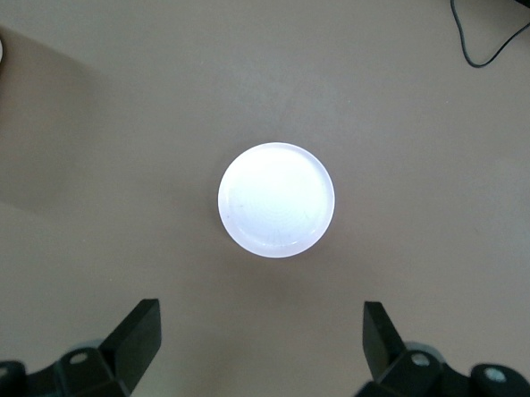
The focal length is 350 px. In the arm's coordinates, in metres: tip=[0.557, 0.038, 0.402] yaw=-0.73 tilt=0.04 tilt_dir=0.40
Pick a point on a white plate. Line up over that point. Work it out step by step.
White plate: at (277, 199)
Where the gripper would land: (275, 200)
Gap right in the picture ≈ 0.004 m
Gap up in the picture ≈ 0.001 m
Picture right, in the arm's axes = (cos(yaw), sin(yaw)) = (cos(-0.73), sin(-0.73)) = (0.745, -0.667)
Picture up, in the arm's axes = (-sin(yaw), cos(yaw)) = (0.667, 0.745)
Move = gap right × picture right + gap up × picture up = 0.004 × (0.745, -0.667) + 0.001 × (0.667, 0.745) = (0.004, -0.002) m
Goal = tip + move = (0.557, 0.038) + (0.004, -0.002) = (0.561, 0.036) m
Distance to move = √(0.004² + (-0.002)²) = 0.004 m
Lined up already (within 0.02 m)? 0.004 < 0.02, so yes
